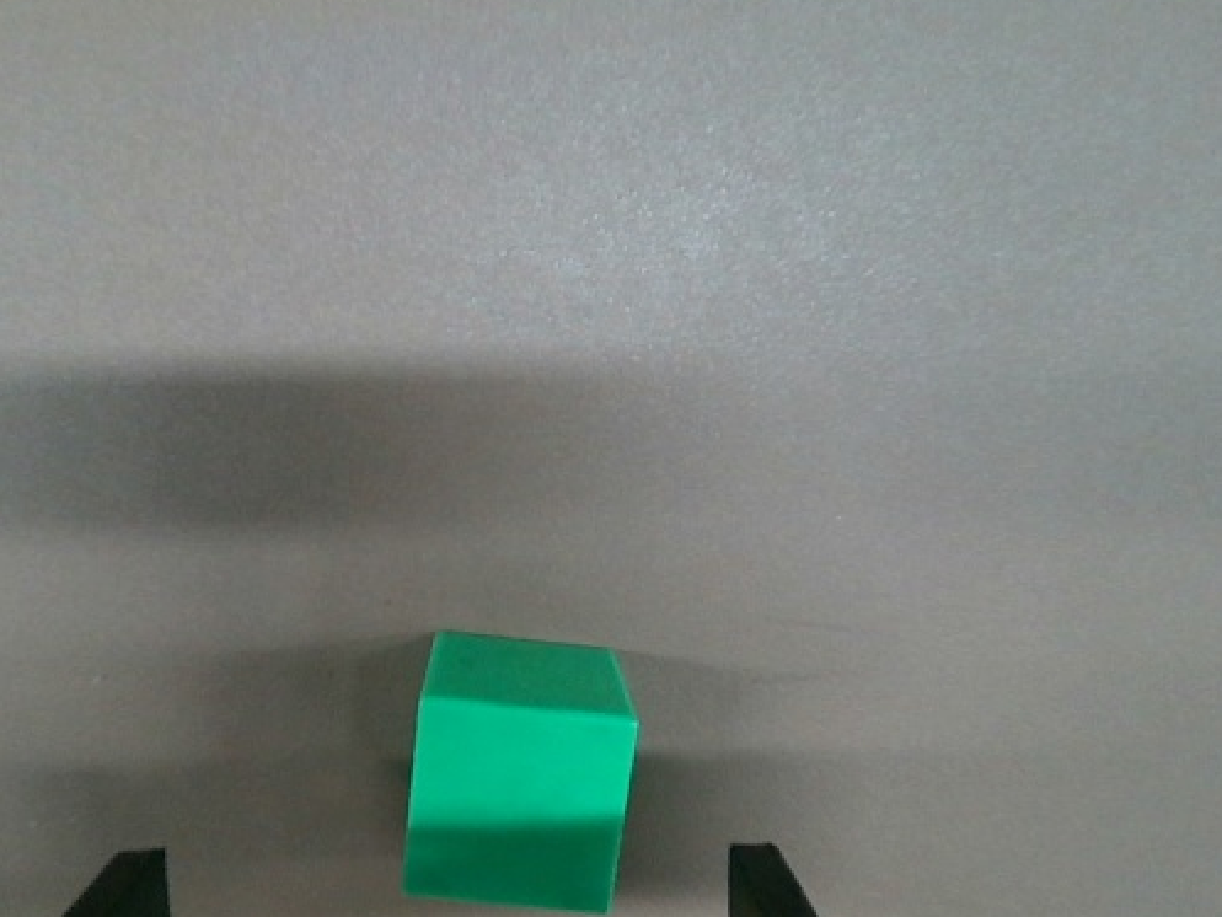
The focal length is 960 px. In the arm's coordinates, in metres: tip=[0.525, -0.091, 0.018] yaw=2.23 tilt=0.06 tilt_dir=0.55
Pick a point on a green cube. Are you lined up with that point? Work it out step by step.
Green cube: pixel (520, 768)
Going straight down, the gripper lands at: (456, 811)
Gap right in the image ~ 0.012 m
Gap up in the image ~ 0.026 m
Image right, in the arm's axes = (cos(yaw), sin(yaw)) = (cos(2.23), sin(2.23)) = (-0.612, 0.790)
Image up, in the arm's axes = (-sin(yaw), cos(yaw)) = (-0.790, -0.612)
Move = gap right * image right + gap up * image up = 0.012 * (-0.612, 0.790) + 0.026 * (-0.790, -0.612) = (-0.028, -0.006) m
Target = tip + move = (0.525, -0.091) + (-0.028, -0.006) = (0.497, -0.097) m
Length of the move = sqrt((-0.028)**2 + (-0.006)**2) = 0.029 m
Lined up (within 0.02 m)? 0.029 >= 0.02, so no
